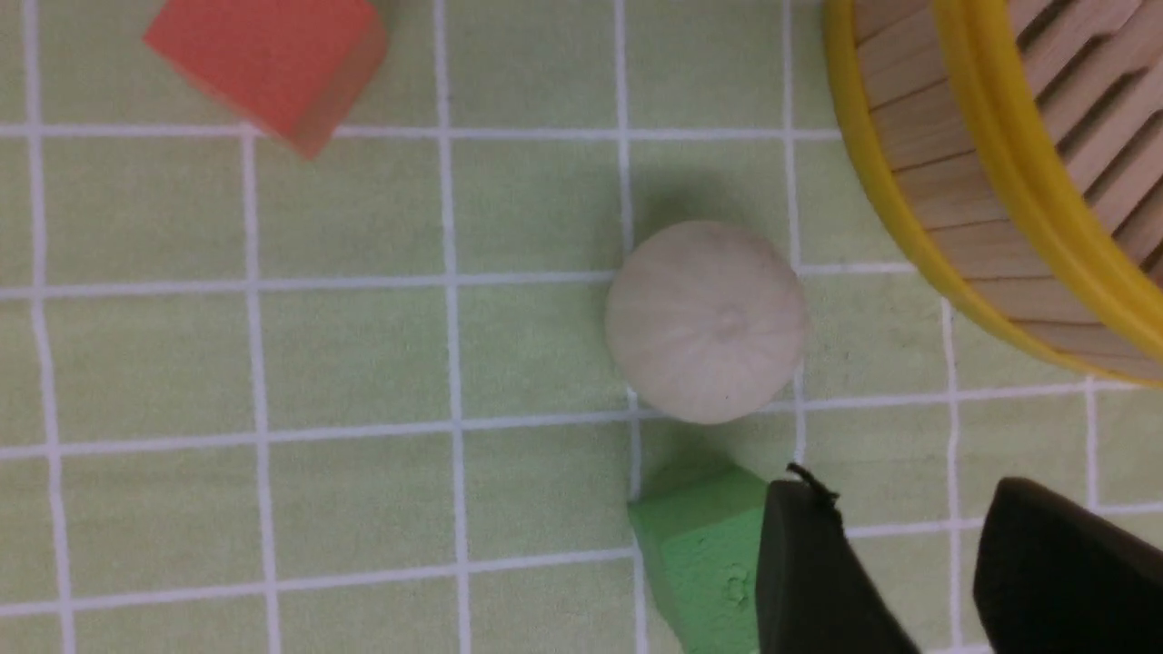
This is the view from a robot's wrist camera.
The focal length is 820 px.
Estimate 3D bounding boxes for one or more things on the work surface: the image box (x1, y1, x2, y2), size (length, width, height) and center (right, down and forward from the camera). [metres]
- white round object: [605, 221, 808, 424]; [0.048, 0.045, 0.036]; [0.029, -0.002, 0.208] m

